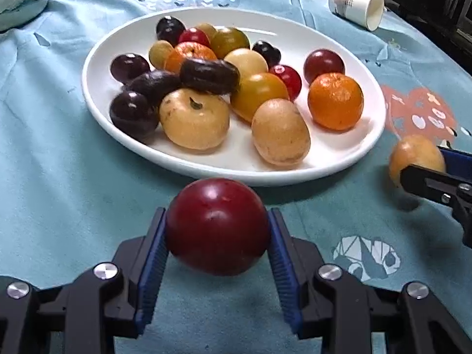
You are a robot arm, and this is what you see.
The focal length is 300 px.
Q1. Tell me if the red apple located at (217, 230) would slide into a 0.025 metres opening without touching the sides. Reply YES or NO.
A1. NO

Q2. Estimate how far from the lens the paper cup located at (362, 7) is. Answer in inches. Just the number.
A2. 16.0

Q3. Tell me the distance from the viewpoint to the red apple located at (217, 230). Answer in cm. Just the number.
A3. 9.5

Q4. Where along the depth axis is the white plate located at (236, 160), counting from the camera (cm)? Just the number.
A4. 19.8

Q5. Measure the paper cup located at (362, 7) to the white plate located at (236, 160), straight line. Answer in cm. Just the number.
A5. 37.5

